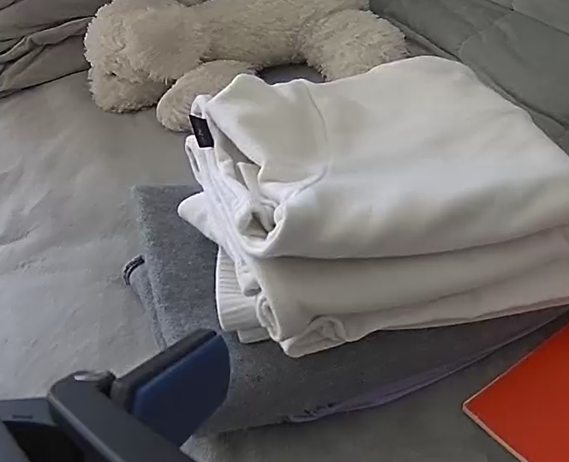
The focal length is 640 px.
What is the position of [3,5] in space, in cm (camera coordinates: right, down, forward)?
(-34.9, -25.4, 67.8)

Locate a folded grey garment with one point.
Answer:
(188, 269)

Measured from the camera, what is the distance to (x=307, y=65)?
0.604 meters

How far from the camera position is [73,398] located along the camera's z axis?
0.094m

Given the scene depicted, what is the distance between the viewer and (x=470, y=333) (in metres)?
0.297

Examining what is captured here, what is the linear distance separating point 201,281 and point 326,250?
9.9 centimetres

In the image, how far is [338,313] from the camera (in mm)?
265

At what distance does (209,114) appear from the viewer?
0.332m

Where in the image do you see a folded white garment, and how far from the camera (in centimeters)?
(394,201), 26.3 centimeters

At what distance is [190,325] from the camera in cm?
30.3

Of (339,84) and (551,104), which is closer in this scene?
(339,84)

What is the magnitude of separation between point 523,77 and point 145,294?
316mm

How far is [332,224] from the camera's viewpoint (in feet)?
0.818

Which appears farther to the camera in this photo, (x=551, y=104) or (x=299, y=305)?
(x=551, y=104)

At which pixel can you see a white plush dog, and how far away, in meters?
(231, 29), 0.574 meters

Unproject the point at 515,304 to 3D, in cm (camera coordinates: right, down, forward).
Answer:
(10.8, 3.6, 28.8)

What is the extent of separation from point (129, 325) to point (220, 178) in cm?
12.5

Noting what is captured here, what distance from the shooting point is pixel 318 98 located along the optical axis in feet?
1.169

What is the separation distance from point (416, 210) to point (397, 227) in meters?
0.012

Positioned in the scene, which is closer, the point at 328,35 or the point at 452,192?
the point at 452,192
